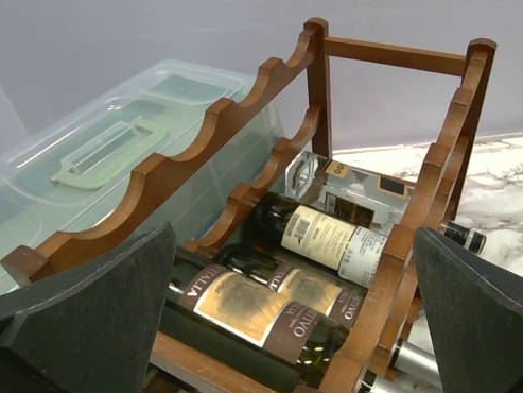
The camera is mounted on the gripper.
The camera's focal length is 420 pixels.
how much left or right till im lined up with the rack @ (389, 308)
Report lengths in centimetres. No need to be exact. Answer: Measured left/right from the fingertips, the rack @ (389, 308) sits 5 centimetres to the right.
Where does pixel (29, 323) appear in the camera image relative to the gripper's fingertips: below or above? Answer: In the camera image, pixel (29, 323) is below the gripper's fingertips.
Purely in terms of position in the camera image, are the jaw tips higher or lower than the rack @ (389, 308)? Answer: The jaw tips are higher in the camera image.
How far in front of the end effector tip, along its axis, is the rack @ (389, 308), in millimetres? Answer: The gripper's remaining advance to be level with the rack @ (389, 308) is 19 millimetres.
